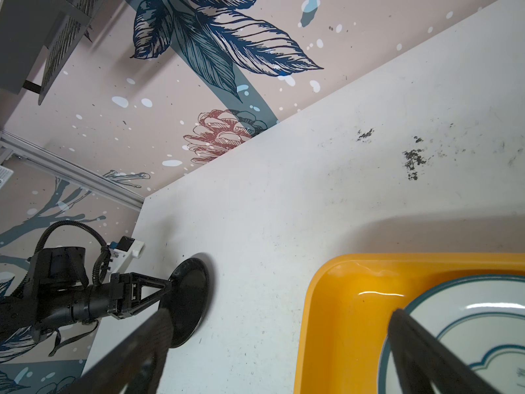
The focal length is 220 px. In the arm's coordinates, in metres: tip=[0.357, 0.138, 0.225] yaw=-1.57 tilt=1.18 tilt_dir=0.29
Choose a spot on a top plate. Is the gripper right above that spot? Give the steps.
Top plate: pixel (512, 324)
Going straight down, the gripper lands at: (392, 344)
Error right in the picture ≈ 0.096 m
Error up in the picture ≈ 0.005 m
Picture right, in the arm's axes = (cos(yaw), sin(yaw)) = (cos(-1.57), sin(-1.57)) = (0.001, -1.000)
Picture up, in the arm's axes = (-sin(yaw), cos(yaw)) = (1.000, 0.001)
Move = error right × picture right + error up × picture up = 0.096 × (0.001, -1.000) + 0.005 × (1.000, 0.001) = (0.005, -0.096) m
New position = tip + move = (0.357, 0.138) + (0.005, -0.096) = (0.362, 0.042) m
Distance to move = √(0.005² + (-0.096)²) = 0.096 m
Lined up (within 0.02 m)? 0.096 ≥ 0.02, so no
